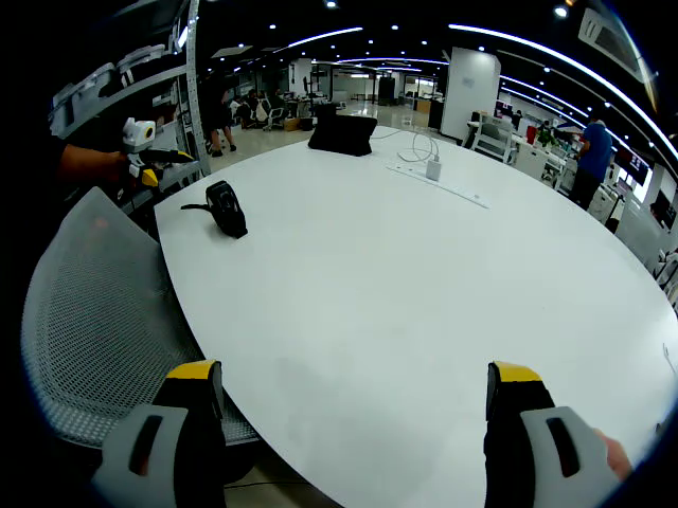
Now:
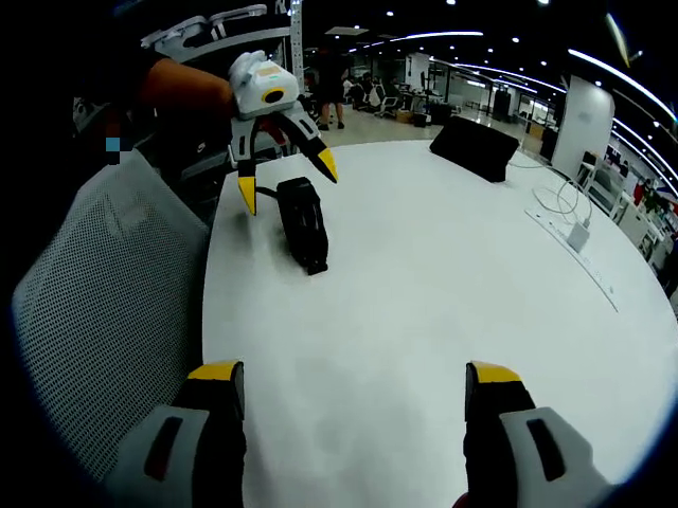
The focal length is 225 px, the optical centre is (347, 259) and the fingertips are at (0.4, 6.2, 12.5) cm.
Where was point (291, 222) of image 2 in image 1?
[218, 210]
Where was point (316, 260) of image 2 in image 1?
[239, 229]
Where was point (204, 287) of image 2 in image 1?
[172, 283]
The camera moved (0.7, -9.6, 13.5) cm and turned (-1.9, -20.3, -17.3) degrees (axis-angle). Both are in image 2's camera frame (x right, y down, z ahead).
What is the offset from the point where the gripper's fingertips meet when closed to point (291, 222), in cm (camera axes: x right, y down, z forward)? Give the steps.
Match in image 1: (218, 210)
Lens distortion: too large to triangulate
Depth by eye ~ 23.3 cm
Right of the camera = (x - centre x) * depth / focal length = (291 - 347) * 23.3 / 225 = -5.8 cm
Down from the camera = (y - centre y) * depth / focal length = (222 - 259) * 23.3 / 225 = -3.8 cm
Offset = (right, down, depth) - fingertips = (-5.8, -3.8, 23.3) - (0.4, 6.2, 12.5) = (-6.2, -10.0, 10.8) cm
Is that point where the fingertips would close? no
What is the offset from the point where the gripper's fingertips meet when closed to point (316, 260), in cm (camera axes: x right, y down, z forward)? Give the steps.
Match in image 1: (239, 229)
Lens distortion: too large to triangulate
Depth by eye ~ 25.3 cm
Right of the camera = (x - centre x) * depth / focal length = (316 - 347) * 25.3 / 225 = -3.5 cm
Down from the camera = (y - centre y) * depth / focal length = (260 - 259) * 25.3 / 225 = 0.1 cm
Offset = (right, down, depth) - fingertips = (-3.5, 0.1, 25.3) - (0.4, 6.2, 12.5) = (-3.9, -6.1, 12.8) cm
Is that point where the fingertips would close? no
